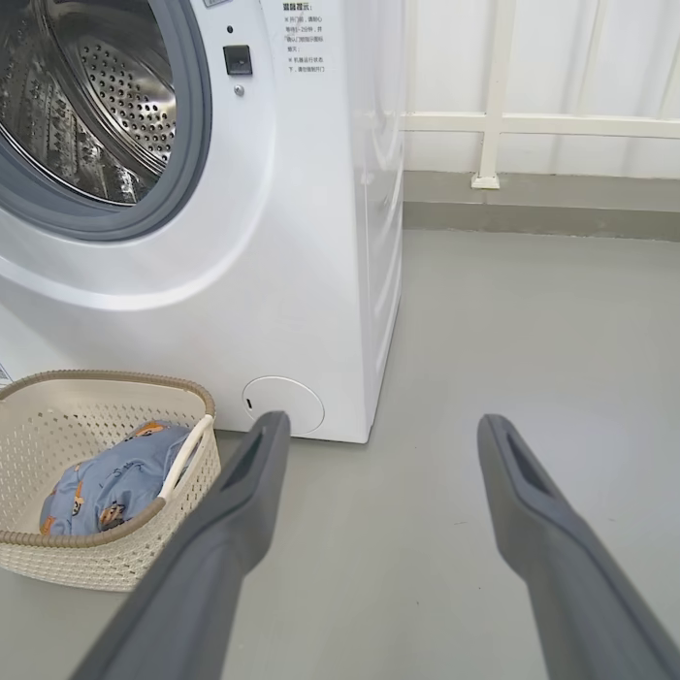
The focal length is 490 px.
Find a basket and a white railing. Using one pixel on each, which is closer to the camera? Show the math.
Basket: at (69, 413), depth ≈ 60.9 cm
White railing: at (491, 122), depth ≈ 111.4 cm
Comparison: 60.9 < 111.4
Closer: basket
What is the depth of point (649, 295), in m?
0.916
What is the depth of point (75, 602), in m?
0.492
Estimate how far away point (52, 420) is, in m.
0.603
